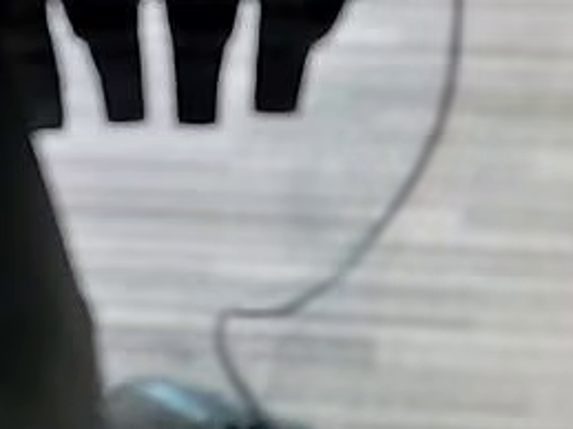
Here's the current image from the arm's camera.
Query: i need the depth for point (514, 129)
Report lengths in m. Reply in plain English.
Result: 0.665 m from the camera.
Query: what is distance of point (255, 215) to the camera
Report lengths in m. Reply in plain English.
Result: That's 0.635 m.
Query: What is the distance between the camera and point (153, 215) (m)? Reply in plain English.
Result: 0.608 m.
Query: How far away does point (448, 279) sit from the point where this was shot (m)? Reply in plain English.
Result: 0.655 m, roughly.
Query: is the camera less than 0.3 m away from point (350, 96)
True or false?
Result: False
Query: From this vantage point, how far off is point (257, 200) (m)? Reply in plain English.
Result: I'd estimate 0.636 m.
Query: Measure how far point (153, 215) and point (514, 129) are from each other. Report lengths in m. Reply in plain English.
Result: Best guess: 0.351 m.
